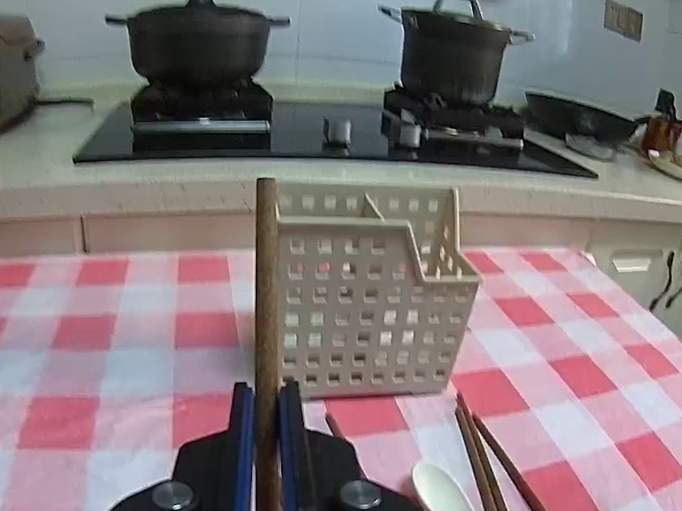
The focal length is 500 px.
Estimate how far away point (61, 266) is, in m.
0.543
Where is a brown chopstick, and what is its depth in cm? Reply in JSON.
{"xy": [522, 487], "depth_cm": 28.7}
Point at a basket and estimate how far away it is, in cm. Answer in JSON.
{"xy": [374, 274], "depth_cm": 31.8}
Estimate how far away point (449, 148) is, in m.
0.729
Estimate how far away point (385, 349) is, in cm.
34.8
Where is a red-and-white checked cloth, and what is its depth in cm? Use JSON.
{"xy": [55, 392], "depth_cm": 35.9}
